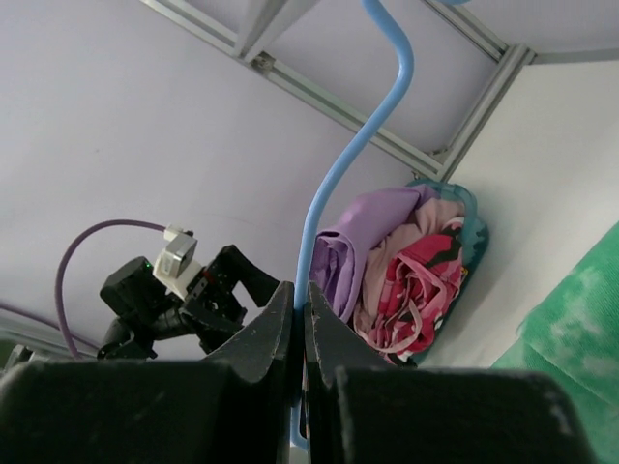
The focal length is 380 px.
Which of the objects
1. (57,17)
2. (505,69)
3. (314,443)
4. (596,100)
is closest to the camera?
(314,443)

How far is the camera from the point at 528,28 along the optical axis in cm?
66.8

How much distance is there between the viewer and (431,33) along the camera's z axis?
0.74 metres

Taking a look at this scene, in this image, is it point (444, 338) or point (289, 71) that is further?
point (289, 71)

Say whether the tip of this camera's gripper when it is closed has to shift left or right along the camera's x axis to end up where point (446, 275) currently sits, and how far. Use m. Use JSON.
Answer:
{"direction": "right", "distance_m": 0.187}

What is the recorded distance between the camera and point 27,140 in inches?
26.36

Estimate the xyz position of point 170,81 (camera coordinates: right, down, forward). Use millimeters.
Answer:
(-251, -278, 680)

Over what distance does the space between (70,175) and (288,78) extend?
0.45 metres

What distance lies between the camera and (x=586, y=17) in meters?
0.56

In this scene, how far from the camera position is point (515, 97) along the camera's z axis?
721mm

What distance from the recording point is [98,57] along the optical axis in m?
0.64

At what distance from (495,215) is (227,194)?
0.51 metres

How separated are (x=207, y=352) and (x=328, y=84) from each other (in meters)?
0.55

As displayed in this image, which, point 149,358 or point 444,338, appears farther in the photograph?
point 444,338

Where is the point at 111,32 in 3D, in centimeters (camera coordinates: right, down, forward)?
(-33.4, -34.3, 63.3)

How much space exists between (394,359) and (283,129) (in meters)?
0.47

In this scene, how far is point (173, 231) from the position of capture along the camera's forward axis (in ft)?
1.50

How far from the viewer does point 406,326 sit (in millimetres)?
570

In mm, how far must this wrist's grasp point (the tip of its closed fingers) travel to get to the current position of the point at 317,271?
463

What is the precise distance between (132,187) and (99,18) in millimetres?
290

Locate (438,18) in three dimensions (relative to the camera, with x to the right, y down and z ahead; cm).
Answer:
(25.4, -42.5, 73.7)

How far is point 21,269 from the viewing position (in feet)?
2.46

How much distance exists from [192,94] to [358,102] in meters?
0.32

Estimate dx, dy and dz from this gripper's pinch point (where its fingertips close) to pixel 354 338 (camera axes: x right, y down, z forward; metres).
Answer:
(0.014, 0.004, -0.060)

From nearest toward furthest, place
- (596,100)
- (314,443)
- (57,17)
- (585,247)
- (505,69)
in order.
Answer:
(314,443), (585,247), (596,100), (57,17), (505,69)

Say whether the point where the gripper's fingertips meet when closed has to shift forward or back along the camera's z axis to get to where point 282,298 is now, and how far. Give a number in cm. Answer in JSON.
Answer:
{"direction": "back", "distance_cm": 3.0}

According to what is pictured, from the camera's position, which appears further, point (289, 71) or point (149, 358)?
point (289, 71)
